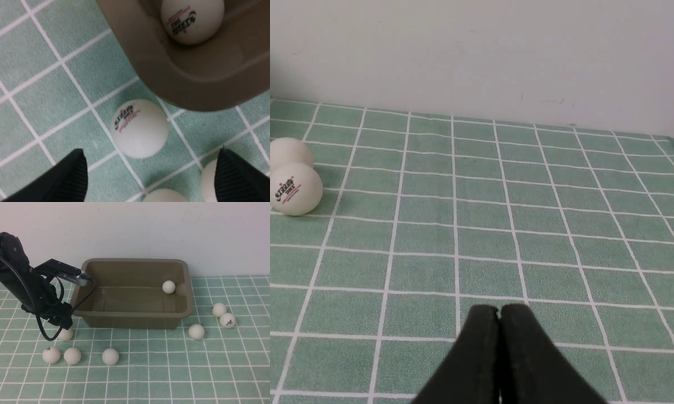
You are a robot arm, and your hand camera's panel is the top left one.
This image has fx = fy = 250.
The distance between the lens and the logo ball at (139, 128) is 16cm.
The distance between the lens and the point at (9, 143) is 20cm.
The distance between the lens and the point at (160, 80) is 10cm.
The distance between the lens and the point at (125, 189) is 20cm.
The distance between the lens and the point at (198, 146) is 20cm.
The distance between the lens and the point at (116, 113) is 17cm.
